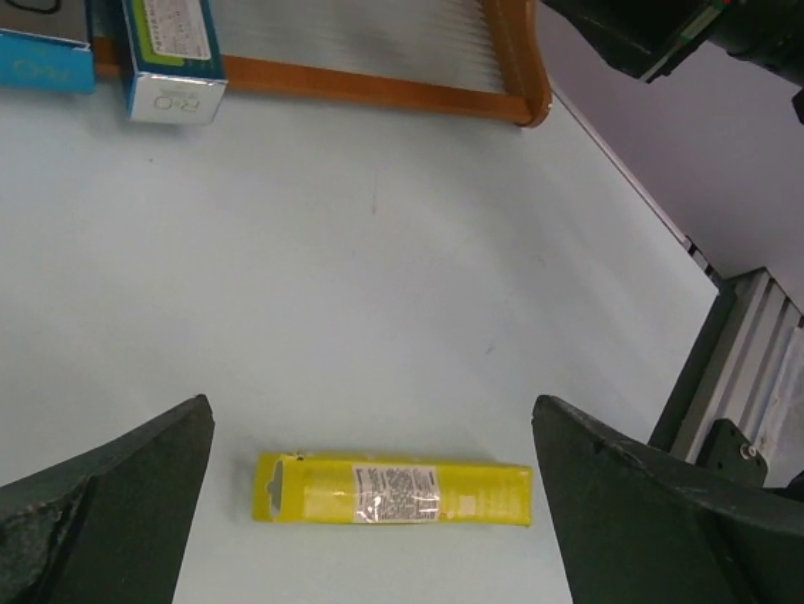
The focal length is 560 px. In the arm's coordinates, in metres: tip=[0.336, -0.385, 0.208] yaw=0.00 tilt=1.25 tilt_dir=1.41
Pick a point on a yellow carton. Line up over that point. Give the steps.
Yellow carton: at (301, 486)
Going straight down, the gripper lands at: (232, 477)
Error right in the image ≈ 0.031 m
Error up in the image ≈ -0.007 m
Image right, in the arm's axes = (cos(yaw), sin(yaw)) = (cos(0.00), sin(0.00)) = (1.000, 0.000)
Image up, in the arm's axes = (-sin(yaw), cos(yaw)) = (0.000, 1.000)
Move = error right × image right + error up × image up = 0.031 × (1.000, 0.000) + (-0.007) × (0.000, 1.000) = (0.031, -0.007) m
Goal = tip + move = (0.336, -0.385) + (0.031, -0.007) = (0.367, -0.392) m
Length of the move = √(0.031² + (-0.007)²) = 0.032 m
Lined up before moving (within 0.02 m)? 0.032 ≥ 0.02, so no
